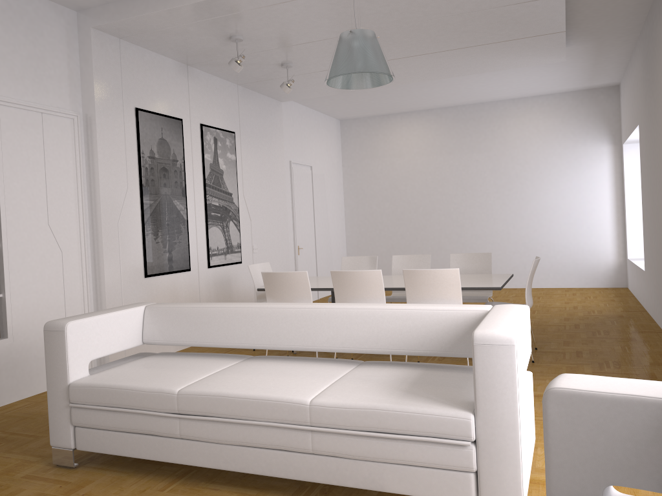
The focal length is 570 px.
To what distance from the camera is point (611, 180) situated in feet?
32.7

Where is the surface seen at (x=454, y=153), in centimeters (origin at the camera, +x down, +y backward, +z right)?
(-159, -1099, 237)

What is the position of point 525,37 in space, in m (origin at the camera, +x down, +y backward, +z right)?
(-2.23, -6.44, 2.18)

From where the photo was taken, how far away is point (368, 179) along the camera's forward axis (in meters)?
11.7

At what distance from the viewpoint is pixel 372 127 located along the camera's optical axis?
11.6 m

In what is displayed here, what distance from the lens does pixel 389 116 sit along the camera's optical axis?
11453 millimetres

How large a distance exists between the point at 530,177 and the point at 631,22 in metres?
4.12

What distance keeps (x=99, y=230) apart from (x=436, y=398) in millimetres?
4047

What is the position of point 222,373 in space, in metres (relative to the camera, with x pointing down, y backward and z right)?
(0.77, -3.21, -0.61)

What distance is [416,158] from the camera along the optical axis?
1127cm

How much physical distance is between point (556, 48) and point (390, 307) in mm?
5163

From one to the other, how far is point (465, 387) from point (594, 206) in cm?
847

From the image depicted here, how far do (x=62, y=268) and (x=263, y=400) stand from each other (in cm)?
330

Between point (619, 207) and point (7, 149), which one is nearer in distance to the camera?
point (7, 149)

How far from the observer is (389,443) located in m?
2.52

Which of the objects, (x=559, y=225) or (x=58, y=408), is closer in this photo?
(x=58, y=408)

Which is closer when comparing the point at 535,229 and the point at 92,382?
the point at 92,382

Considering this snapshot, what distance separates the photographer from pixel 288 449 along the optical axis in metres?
2.72

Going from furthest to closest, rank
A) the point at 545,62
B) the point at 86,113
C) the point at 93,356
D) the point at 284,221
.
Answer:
1. the point at 284,221
2. the point at 545,62
3. the point at 86,113
4. the point at 93,356

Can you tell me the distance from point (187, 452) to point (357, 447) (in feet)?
3.11

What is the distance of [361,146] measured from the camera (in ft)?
38.4

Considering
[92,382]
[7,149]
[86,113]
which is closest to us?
[92,382]

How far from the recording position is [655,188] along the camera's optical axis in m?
6.33
